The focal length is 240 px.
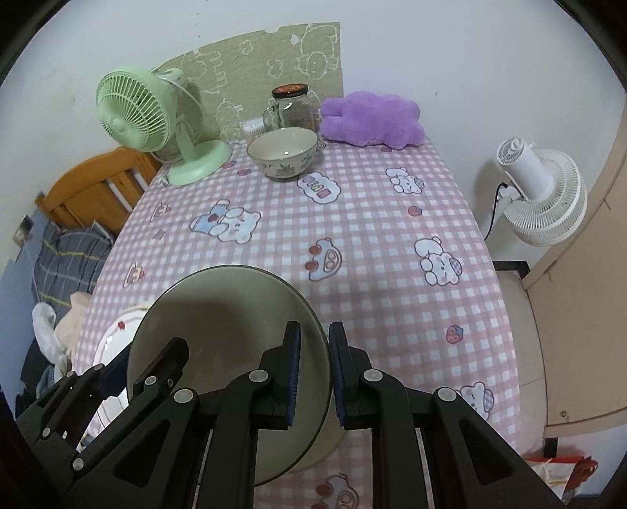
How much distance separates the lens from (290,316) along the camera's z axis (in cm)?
12.7

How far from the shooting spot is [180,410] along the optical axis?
0.06 meters

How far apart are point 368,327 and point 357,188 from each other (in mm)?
236

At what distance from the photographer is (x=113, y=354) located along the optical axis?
229 mm

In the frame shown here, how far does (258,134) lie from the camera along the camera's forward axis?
0.45m

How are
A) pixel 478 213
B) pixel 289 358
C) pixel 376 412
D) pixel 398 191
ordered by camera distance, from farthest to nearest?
pixel 478 213
pixel 398 191
pixel 289 358
pixel 376 412

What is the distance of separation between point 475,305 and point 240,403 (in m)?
0.30

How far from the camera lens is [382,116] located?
402mm

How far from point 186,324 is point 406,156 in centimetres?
48.5

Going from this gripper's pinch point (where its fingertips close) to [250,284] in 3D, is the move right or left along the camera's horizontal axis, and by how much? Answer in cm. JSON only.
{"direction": "left", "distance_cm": 3.6}

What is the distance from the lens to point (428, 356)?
235mm

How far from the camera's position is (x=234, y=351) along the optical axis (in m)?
0.16

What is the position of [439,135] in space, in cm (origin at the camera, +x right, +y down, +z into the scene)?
(33.6, -35.0, 49.8)

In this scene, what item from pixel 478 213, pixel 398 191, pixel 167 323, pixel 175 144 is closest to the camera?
pixel 167 323

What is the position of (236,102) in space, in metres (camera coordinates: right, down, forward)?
(-0.181, -0.402, 0.462)

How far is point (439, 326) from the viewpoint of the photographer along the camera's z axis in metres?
0.25

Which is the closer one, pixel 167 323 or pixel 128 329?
pixel 167 323

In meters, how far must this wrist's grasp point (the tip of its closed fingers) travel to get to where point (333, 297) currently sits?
0.16

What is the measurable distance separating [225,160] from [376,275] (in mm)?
425

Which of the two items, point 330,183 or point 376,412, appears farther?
point 330,183

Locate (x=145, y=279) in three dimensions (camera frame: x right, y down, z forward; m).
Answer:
(-0.279, 0.019, 0.336)

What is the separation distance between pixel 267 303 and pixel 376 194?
30.8 centimetres

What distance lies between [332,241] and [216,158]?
13.90 inches

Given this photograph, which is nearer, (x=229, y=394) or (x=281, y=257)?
(x=229, y=394)

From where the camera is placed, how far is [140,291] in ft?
1.07

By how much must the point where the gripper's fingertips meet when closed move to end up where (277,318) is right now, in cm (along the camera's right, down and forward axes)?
(-2.1, -0.8, 0.7)

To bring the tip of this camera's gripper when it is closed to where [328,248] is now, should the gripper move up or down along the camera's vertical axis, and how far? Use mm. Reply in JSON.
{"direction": "up", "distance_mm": 63}
